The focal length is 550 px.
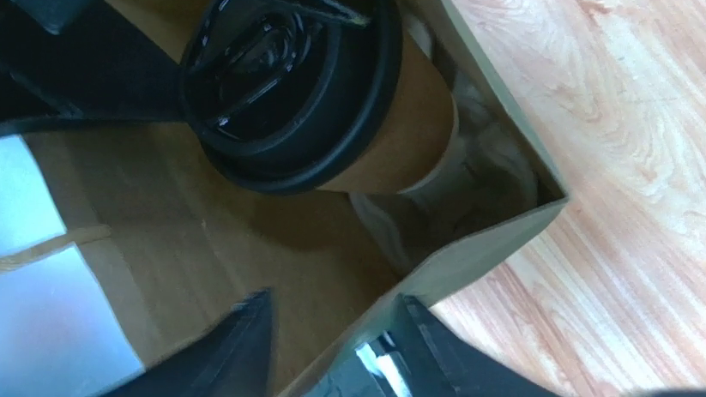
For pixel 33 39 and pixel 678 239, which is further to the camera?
pixel 678 239

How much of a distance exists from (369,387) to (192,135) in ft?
0.815

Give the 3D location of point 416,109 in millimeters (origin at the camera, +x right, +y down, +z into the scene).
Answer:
(24, -33, 213)

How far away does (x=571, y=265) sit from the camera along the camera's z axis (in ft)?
1.184

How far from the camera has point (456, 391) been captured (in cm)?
7.9

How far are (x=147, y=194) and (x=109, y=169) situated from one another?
0.016 m

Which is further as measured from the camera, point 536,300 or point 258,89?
point 536,300

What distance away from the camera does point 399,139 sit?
213 mm

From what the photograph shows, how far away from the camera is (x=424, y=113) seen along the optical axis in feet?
0.731

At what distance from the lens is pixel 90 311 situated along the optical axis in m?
0.493

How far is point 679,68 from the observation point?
1.124ft

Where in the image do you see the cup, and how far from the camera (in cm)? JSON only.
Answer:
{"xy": [402, 124], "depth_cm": 20.8}

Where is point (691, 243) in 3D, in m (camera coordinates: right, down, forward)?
(0.205, 0.028, 0.338)

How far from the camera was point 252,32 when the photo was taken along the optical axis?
0.189m

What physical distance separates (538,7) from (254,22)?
9.71 inches

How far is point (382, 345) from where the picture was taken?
0.404 meters

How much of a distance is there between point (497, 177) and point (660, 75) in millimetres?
113

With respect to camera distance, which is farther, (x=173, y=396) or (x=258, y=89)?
(x=258, y=89)
